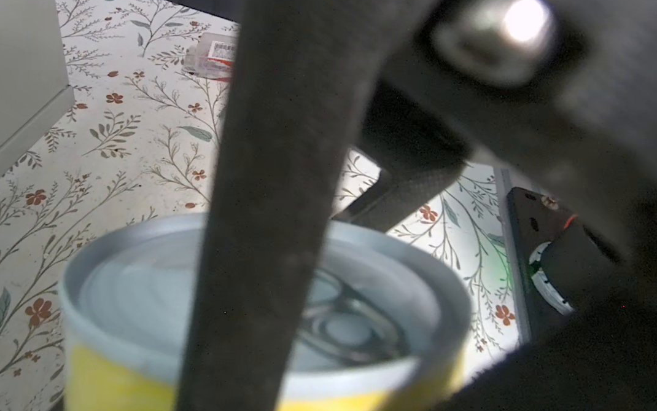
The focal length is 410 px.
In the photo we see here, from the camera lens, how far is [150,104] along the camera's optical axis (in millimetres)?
379

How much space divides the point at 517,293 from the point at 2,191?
1.338 feet

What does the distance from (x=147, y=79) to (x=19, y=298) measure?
0.792 ft

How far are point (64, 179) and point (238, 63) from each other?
33.8cm

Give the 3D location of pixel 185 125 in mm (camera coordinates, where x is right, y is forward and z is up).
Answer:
(-139, 375, 72)

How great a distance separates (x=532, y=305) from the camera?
14.06 inches

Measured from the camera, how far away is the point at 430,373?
0.060 metres

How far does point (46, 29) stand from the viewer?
0.918 feet

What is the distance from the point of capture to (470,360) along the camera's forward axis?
31.6 cm

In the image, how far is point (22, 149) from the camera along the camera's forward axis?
29.7 cm

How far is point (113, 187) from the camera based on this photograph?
30.9 centimetres

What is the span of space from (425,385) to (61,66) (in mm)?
377

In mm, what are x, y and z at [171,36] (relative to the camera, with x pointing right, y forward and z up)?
(-191, 459, 191)

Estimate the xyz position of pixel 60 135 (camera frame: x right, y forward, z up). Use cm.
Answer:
(-23.6, 32.4, 5.7)

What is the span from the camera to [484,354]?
1.058 feet

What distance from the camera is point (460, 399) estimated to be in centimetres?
5.1

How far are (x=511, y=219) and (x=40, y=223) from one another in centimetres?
39.9
